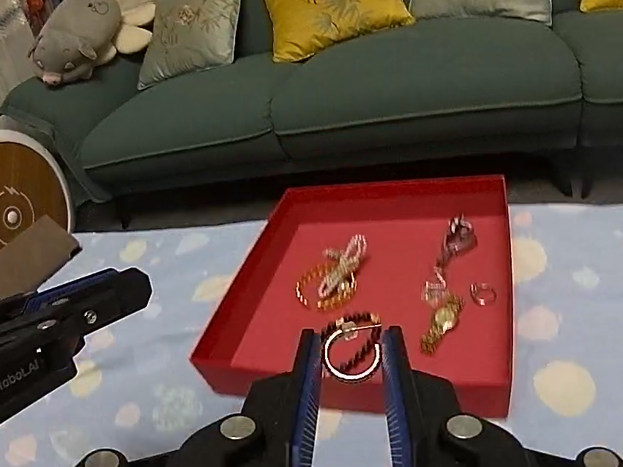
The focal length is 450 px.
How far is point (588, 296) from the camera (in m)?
0.34
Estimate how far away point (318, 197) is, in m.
0.50
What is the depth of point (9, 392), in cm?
9.1
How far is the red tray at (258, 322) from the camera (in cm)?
39.9
